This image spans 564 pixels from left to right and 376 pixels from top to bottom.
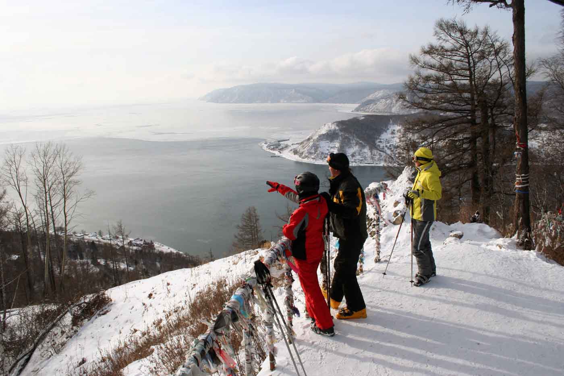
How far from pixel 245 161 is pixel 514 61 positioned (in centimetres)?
7116

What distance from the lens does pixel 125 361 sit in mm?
6121

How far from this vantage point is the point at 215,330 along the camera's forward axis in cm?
204

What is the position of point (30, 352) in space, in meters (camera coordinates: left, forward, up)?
(8.33, 10.19, -5.44)

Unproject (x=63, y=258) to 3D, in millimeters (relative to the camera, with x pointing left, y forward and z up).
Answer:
(14844, 20859, -4816)

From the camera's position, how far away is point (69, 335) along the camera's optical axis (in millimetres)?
10359

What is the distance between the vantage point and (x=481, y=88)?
12.0m

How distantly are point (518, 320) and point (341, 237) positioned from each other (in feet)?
6.98

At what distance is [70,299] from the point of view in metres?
12.4

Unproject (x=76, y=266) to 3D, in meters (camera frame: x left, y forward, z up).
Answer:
(29.05, 43.47, -11.06)

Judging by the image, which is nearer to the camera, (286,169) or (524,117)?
(524,117)

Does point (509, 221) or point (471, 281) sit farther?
point (509, 221)

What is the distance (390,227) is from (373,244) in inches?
39.0

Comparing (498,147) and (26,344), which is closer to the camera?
(26,344)

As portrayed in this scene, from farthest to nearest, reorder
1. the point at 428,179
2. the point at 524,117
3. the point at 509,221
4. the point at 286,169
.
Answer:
the point at 286,169 → the point at 509,221 → the point at 524,117 → the point at 428,179

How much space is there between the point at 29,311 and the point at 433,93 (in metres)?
19.6

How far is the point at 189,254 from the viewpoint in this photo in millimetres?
39625

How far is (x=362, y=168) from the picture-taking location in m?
67.9

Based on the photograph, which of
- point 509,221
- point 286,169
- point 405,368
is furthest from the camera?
point 286,169

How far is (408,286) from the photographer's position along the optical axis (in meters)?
4.17

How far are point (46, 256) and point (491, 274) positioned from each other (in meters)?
26.0

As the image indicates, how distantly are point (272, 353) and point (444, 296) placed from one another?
7.78ft

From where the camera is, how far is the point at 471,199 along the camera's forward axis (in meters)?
13.6
